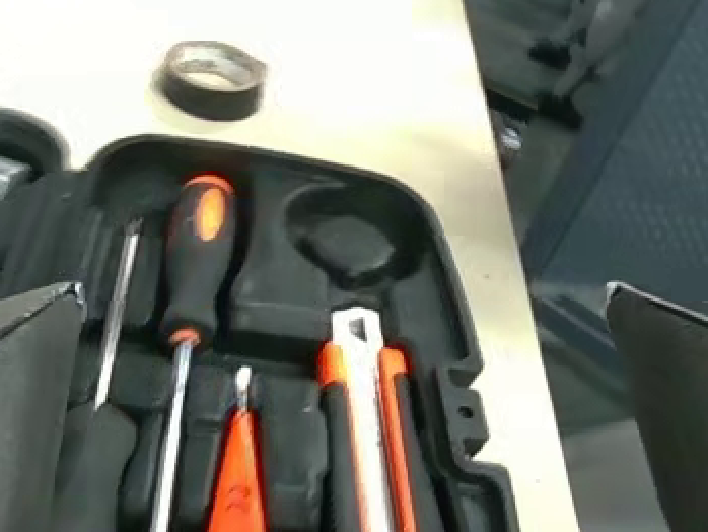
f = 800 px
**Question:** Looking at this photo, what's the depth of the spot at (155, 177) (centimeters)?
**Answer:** 31.9 cm

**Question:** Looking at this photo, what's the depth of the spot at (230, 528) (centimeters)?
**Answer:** 21.4 cm

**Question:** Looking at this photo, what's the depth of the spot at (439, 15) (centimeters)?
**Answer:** 53.0 cm

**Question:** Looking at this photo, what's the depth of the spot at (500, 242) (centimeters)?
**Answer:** 37.4 cm

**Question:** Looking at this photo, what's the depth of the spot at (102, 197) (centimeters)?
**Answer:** 29.7 cm

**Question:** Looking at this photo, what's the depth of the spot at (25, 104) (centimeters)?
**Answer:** 34.6 cm

